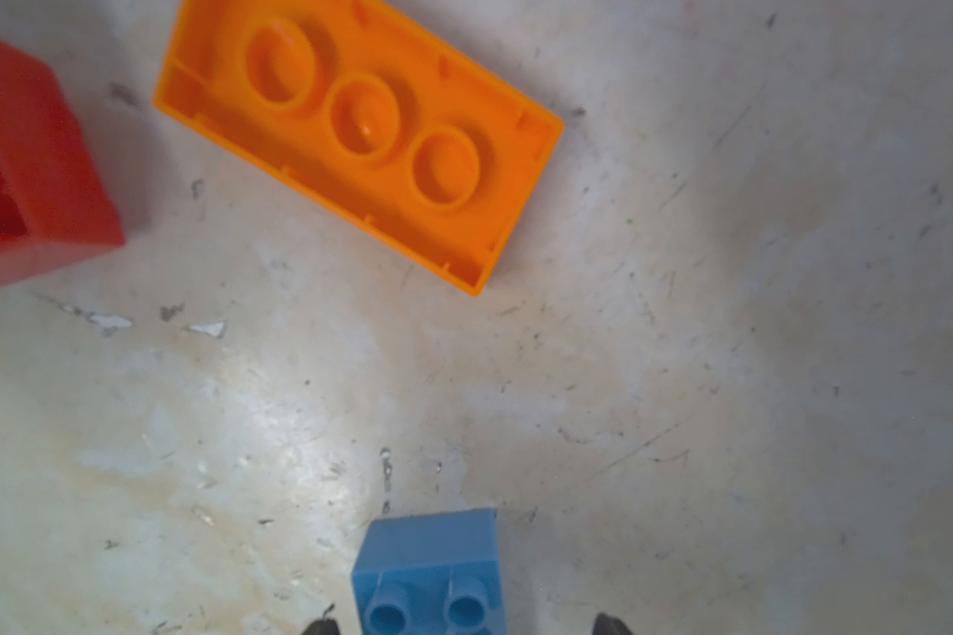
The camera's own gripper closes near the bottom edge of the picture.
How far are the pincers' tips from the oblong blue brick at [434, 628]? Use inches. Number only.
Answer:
0.3
